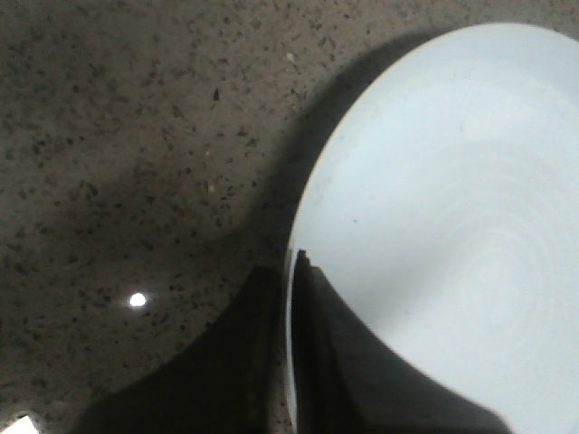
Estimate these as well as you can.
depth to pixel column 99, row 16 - 0.13m
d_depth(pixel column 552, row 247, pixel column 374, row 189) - 0.03m
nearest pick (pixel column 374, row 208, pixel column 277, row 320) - pixel column 277, row 320
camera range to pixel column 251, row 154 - 0.14m
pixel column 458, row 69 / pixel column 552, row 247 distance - 0.08m
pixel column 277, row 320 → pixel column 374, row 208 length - 0.06m
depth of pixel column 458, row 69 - 0.16m
